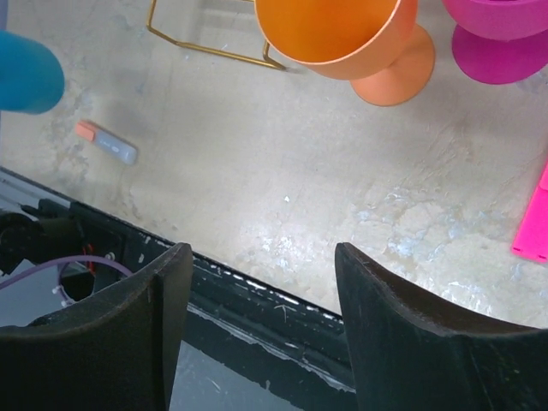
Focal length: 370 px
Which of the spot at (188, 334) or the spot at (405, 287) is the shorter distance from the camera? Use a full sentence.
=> Measured from the camera, the closer of the spot at (188, 334) and the spot at (405, 287) is the spot at (405, 287).
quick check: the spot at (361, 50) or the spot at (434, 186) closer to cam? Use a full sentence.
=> Of the spot at (434, 186) and the spot at (361, 50), the one nearer the lens is the spot at (361, 50).
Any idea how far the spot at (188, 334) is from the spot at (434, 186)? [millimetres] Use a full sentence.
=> The spot at (434, 186) lies at a distance from the spot at (188, 334) of about 331 mm.
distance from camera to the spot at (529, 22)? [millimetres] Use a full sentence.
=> In camera coordinates, the spot at (529, 22) has a depth of 173 mm.
